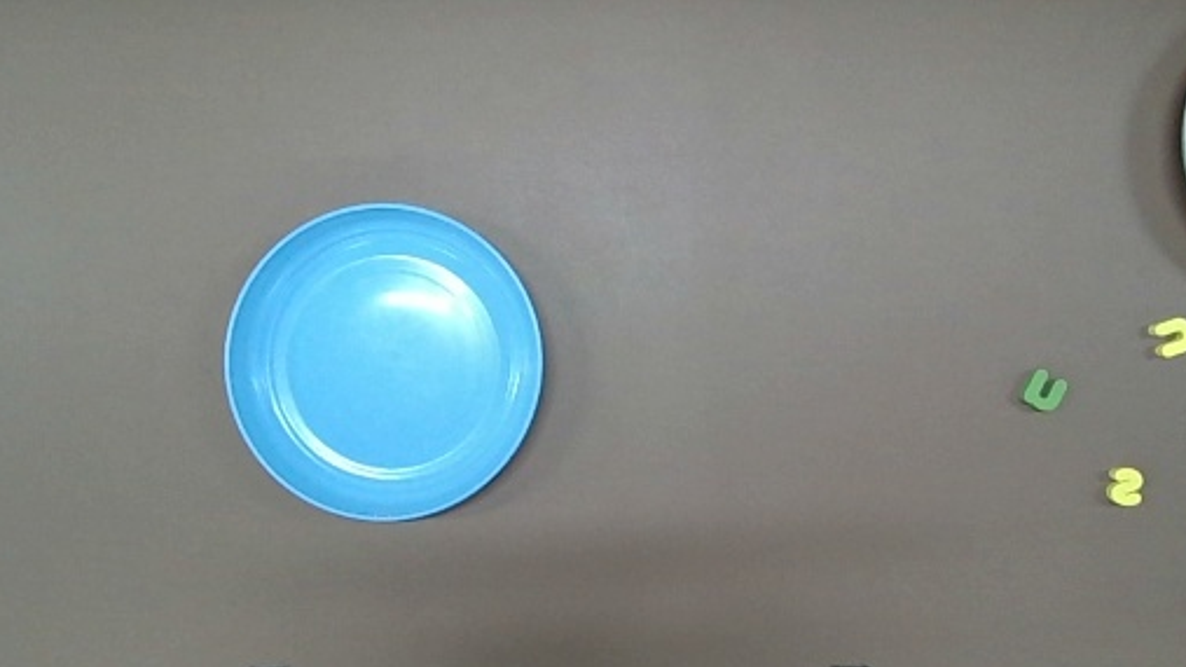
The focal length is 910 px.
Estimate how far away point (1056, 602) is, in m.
0.592
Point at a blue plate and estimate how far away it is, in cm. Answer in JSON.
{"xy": [387, 359], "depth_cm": 57.9}
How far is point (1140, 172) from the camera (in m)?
0.592
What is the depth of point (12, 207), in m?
0.584
